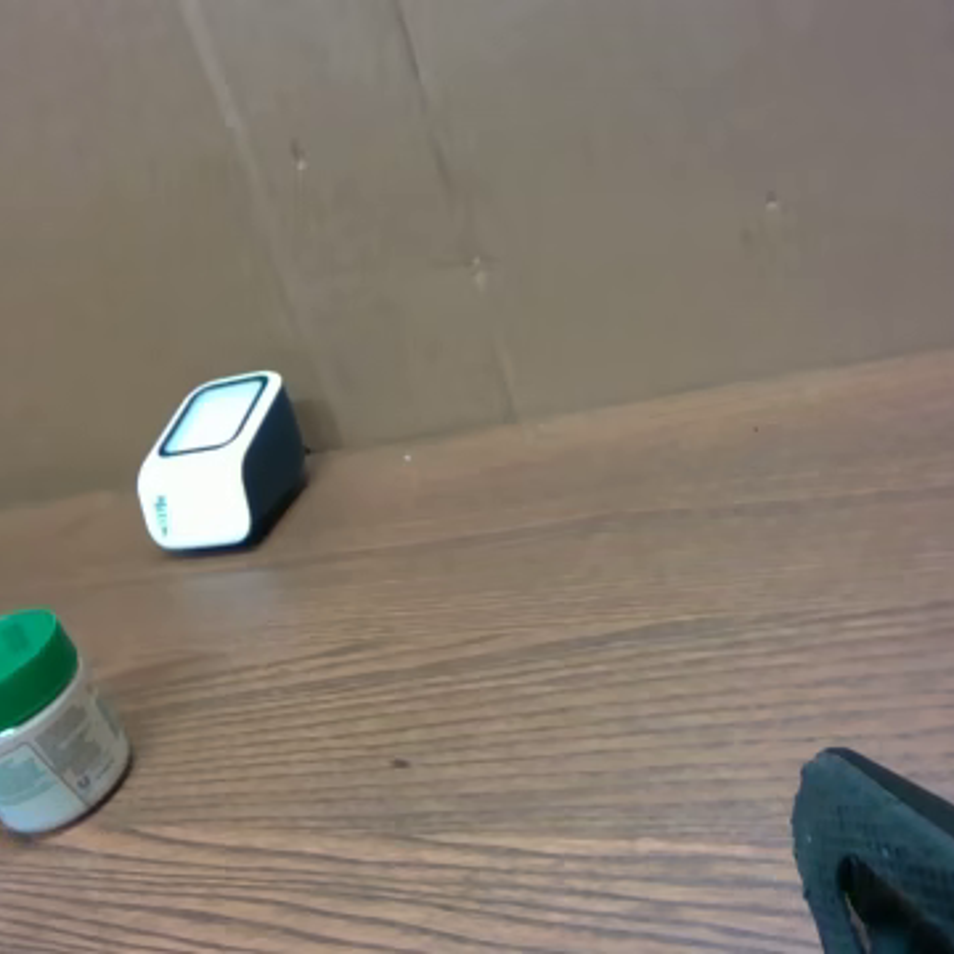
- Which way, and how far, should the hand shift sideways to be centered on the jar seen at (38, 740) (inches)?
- 6 inches to the left, approximately.
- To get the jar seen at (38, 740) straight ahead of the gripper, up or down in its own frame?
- You'd move down.
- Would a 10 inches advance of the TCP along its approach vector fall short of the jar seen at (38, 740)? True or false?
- false
